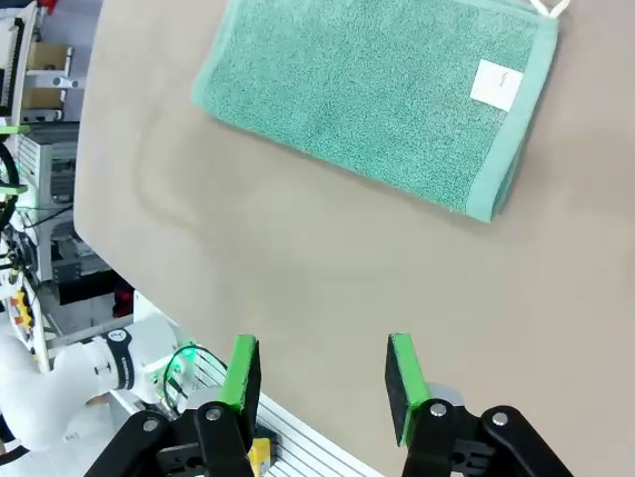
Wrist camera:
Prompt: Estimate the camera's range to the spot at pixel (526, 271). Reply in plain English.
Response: Approximately 27.0 cm.

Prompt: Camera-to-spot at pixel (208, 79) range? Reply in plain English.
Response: Maybe 42.6 cm.

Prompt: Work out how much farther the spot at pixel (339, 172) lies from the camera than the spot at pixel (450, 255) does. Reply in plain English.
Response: 5.2 cm, approximately.

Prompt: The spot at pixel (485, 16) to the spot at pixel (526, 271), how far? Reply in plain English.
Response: approx 19.7 cm

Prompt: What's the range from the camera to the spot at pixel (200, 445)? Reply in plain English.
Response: Looks like 8.7 cm.

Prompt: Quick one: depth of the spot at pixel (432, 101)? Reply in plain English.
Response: It's about 29.6 cm away.

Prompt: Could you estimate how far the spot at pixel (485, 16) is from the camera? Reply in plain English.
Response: Its depth is about 25.9 cm.

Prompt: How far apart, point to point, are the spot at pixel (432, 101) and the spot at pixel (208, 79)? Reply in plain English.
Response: My estimate is 26.0 cm.

